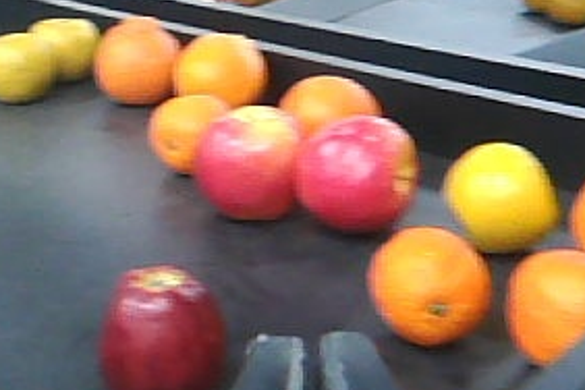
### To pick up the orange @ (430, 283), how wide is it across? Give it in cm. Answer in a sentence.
The orange @ (430, 283) has a width of 7.3 cm.

